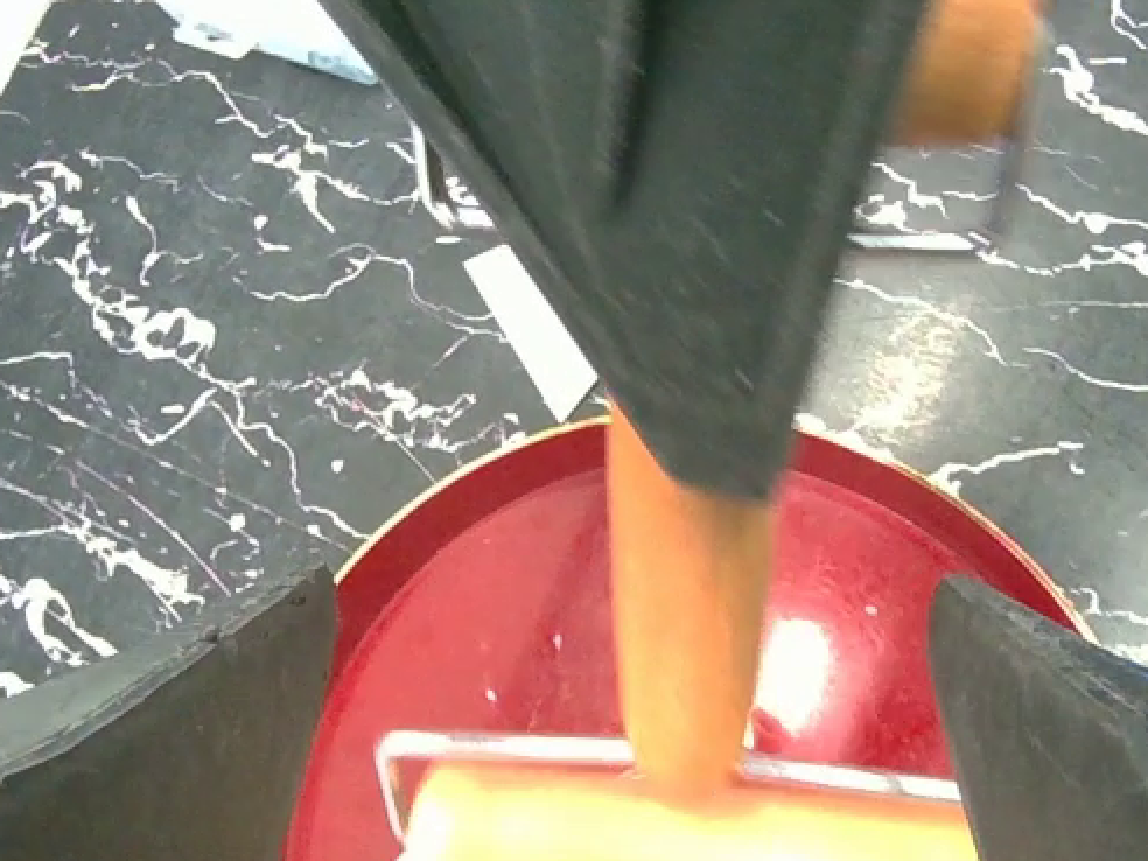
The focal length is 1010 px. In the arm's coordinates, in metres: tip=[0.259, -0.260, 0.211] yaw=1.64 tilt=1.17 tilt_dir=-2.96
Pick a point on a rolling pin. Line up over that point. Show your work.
Rolling pin: at (698, 857)
Where the gripper would land: (626, 592)
Error right in the image ≈ 0.002 m
Error up in the image ≈ -0.039 m
Image right, in the arm's axes = (cos(yaw), sin(yaw)) = (cos(1.64), sin(1.64)) = (-0.069, 0.998)
Image up, in the arm's axes = (-sin(yaw), cos(yaw)) = (-0.998, -0.069)
Move = error right × image right + error up × image up = 0.002 × (-0.069, 0.998) + (-0.039) × (-0.998, -0.069) = (0.039, 0.005) m
Target = tip + move = (0.259, -0.260) + (0.039, 0.005) = (0.298, -0.255) m
Length of the move = √(0.039² + 0.005²) = 0.039 m
Already lined up (within 0.02 m)? 0.039 ≥ 0.02, so no
